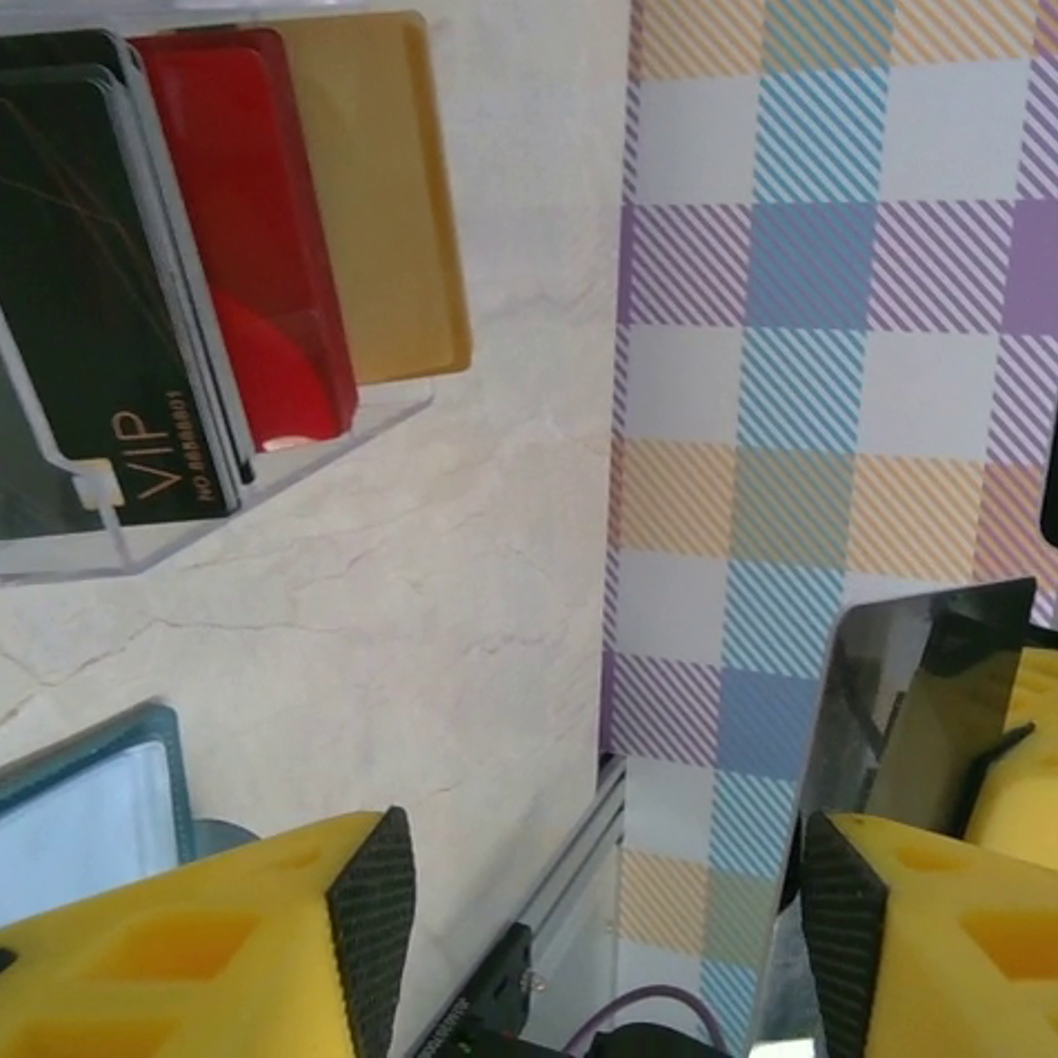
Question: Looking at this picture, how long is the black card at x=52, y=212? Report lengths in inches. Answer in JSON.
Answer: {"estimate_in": 3.4}

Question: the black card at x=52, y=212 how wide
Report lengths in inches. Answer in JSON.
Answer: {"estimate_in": 1.2}

